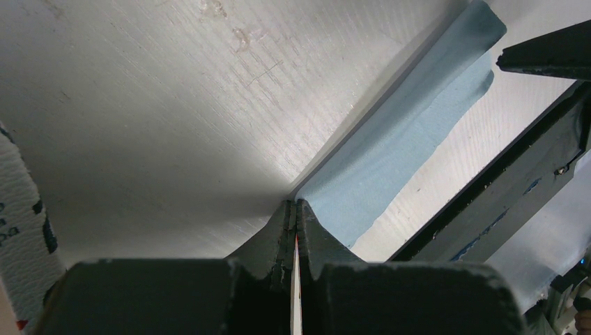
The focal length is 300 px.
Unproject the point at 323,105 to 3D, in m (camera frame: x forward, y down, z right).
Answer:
(0.133, -0.029, 0.010)

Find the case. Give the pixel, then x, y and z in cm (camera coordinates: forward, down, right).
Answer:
[14, 210], at (5.4, 0.7, -5.2)

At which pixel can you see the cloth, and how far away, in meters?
(404, 139), 0.167 meters

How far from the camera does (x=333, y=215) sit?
171 millimetres

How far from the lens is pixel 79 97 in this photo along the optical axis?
0.297 ft

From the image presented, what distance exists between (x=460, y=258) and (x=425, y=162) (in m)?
0.17

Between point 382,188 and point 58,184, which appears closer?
point 58,184

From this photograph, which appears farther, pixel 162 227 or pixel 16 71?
pixel 162 227

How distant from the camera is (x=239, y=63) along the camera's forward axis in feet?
0.35

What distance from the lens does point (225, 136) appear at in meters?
0.12

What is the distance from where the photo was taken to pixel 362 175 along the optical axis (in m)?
0.16

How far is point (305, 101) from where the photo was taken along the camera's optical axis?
12.8cm

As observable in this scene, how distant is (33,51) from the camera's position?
0.265 ft

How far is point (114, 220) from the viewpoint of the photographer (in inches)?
4.49

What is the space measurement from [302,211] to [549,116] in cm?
27.0

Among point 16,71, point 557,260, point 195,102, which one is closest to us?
point 16,71

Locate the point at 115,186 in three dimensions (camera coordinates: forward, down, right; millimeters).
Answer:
(108, 6, -66)

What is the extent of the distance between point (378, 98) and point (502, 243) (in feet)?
0.96

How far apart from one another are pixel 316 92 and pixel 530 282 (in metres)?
0.58
